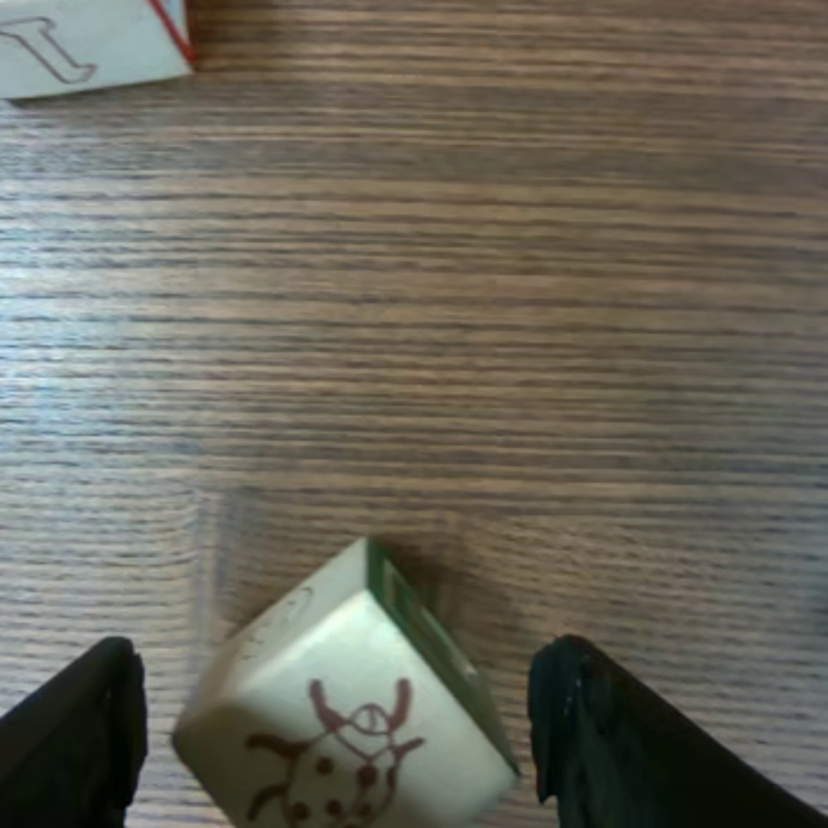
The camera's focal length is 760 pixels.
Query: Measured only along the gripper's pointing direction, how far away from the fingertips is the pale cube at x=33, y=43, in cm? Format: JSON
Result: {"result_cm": 3.9}
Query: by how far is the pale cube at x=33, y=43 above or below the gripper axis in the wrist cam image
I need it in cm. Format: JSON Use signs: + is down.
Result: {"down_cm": -7.2}
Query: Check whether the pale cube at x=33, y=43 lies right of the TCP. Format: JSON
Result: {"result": false}
